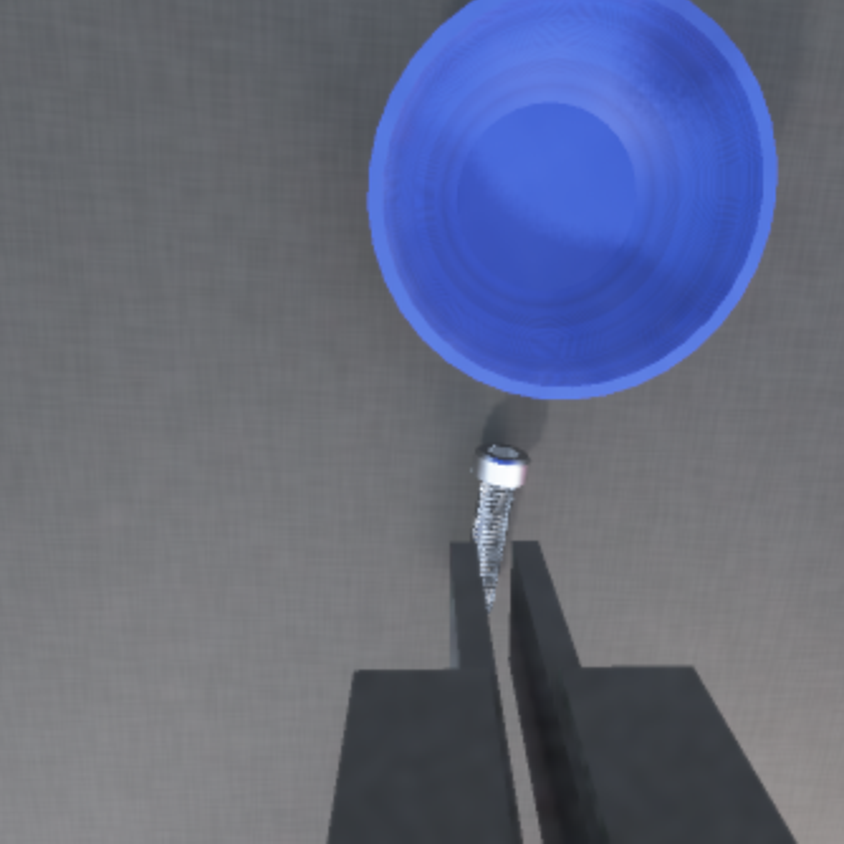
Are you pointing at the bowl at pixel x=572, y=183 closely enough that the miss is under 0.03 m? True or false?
False.
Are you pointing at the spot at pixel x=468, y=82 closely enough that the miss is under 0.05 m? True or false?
False.
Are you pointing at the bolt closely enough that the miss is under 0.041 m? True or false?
True.
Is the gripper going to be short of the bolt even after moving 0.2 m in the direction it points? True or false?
False.
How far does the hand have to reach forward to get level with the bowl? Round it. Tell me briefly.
0.09 m forward.
